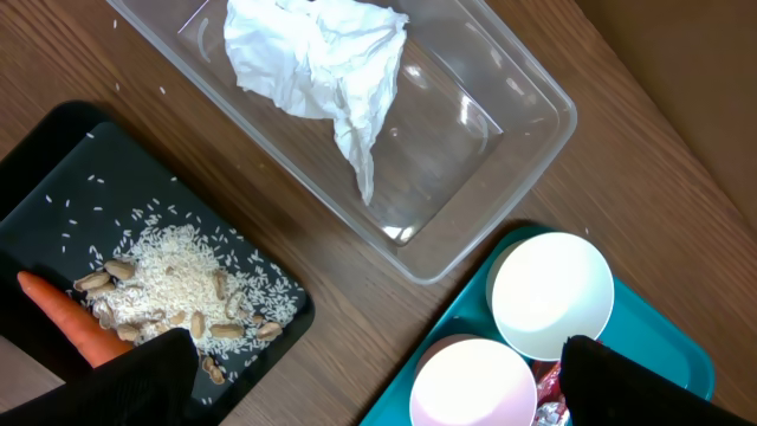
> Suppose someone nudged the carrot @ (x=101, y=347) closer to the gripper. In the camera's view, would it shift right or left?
Right.
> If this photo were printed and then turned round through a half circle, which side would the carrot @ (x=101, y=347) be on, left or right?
Right.
